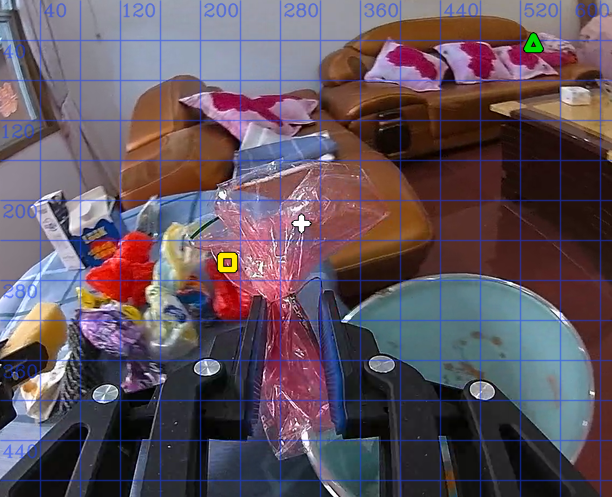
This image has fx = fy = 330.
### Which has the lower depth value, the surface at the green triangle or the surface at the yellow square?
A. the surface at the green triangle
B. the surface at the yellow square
B

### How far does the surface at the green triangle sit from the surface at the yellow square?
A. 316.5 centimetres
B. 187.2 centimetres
A

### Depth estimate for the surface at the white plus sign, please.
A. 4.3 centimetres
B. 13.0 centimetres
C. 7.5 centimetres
B

